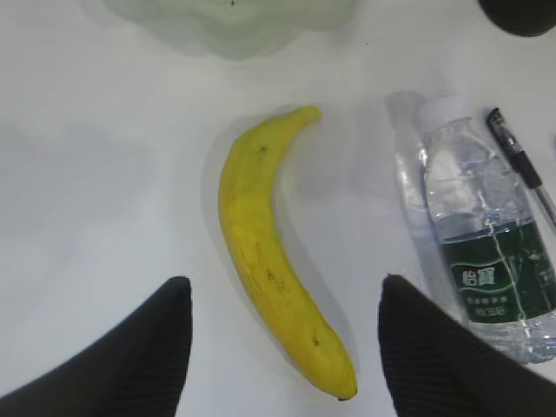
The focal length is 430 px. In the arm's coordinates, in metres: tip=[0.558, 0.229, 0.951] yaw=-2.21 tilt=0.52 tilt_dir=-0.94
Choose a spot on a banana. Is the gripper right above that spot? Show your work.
Banana: pixel (270, 261)
Going straight down, the gripper lands at: (244, 275)
Error right in the picture ~ 0.015 m
Error up in the picture ~ 0.008 m
Picture right, in the arm's axes = (cos(yaw), sin(yaw)) = (cos(-2.21), sin(-2.21)) = (-0.597, -0.803)
Picture up, in the arm's axes = (-sin(yaw), cos(yaw)) = (0.803, -0.597)
Move = error right * picture right + error up * picture up = 0.015 * (-0.597, -0.803) + 0.008 * (0.803, -0.597) = (-0.003, -0.017) m
New position = tip + move = (0.558, 0.229) + (-0.003, -0.017) = (0.555, 0.212) m
Distance to move = sqrt((-0.003)**2 + (-0.017)**2) = 0.017 m
Lined up (within 0.02 m)? 0.017 < 0.02, so yes
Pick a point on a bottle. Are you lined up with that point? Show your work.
Bottle: pixel (486, 252)
Going straight down, the gripper lands at: (244, 275)
Error right in the picture ~ 0.148 m
Error up in the picture ~ 0.014 m
Picture right, in the arm's axes = (cos(yaw), sin(yaw)) = (cos(-2.21), sin(-2.21)) = (-0.597, -0.803)
Picture up, in the arm's axes = (-sin(yaw), cos(yaw)) = (0.803, -0.597)
Move = error right * picture right + error up * picture up = 0.148 * (-0.597, -0.803) + 0.014 * (0.803, -0.597) = (-0.077, -0.127) m
New position = tip + move = (0.558, 0.229) + (-0.077, -0.127) = (0.481, 0.102) m
Distance to move = sqrt((-0.077)**2 + (-0.127)**2) = 0.149 m
Lined up (within 0.02 m)? 0.149 >= 0.02, so no
